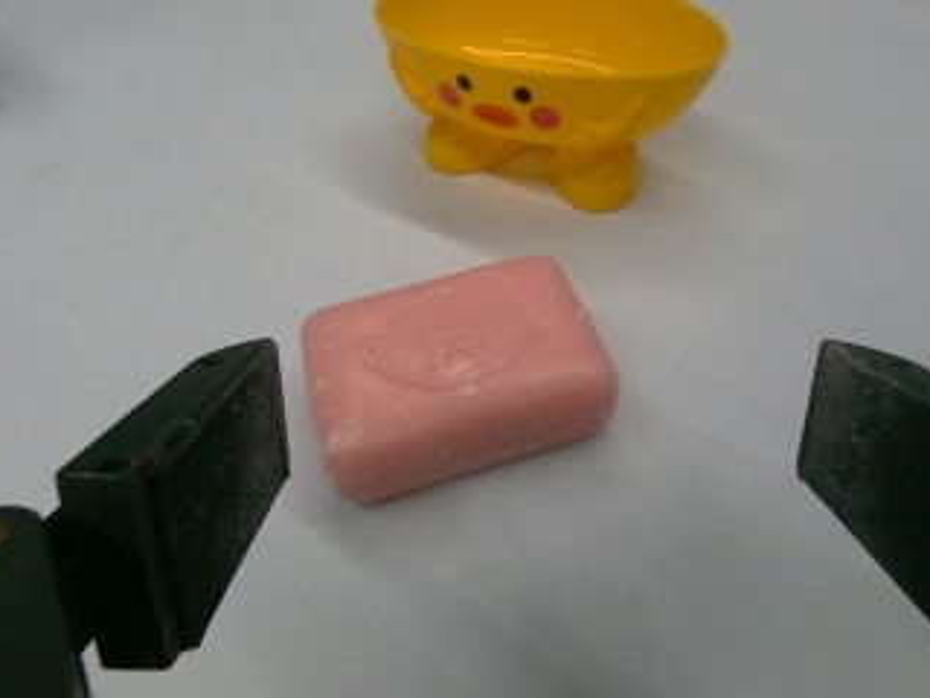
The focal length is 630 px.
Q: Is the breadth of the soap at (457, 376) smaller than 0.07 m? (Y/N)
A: Y
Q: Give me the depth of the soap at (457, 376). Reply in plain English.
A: Looking through the camera, the soap at (457, 376) is about 15.6 cm away.
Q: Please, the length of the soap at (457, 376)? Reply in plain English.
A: Lengthwise, the soap at (457, 376) comes in at around 7.4 cm.
